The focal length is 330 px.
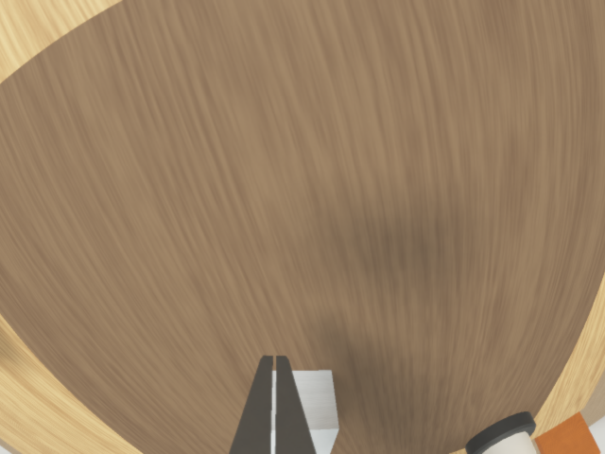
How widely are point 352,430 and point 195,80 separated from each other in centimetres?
27.4

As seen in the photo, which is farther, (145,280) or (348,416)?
(348,416)

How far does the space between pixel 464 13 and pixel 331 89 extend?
0.07m

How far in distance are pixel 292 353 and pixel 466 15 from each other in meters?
0.19

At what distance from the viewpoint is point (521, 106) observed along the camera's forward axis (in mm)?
120

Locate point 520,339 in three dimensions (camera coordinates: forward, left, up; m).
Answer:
(0.199, -0.164, -0.082)

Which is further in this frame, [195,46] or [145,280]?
[145,280]

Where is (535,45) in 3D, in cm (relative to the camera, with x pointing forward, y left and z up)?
(10.7, -10.7, 8.0)

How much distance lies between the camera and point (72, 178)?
0.12 metres

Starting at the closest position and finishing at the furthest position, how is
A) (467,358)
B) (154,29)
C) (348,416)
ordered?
(154,29) < (467,358) < (348,416)

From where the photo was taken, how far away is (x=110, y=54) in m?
0.10

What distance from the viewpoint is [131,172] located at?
0.12 meters

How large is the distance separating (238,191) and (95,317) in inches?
4.84

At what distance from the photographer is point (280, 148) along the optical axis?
12.5 centimetres

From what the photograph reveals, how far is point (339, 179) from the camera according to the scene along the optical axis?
0.13 metres

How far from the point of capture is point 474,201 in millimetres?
142

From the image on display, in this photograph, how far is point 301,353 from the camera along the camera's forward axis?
0.18 metres

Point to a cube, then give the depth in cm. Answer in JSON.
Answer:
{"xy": [314, 408], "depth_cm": 16.8}
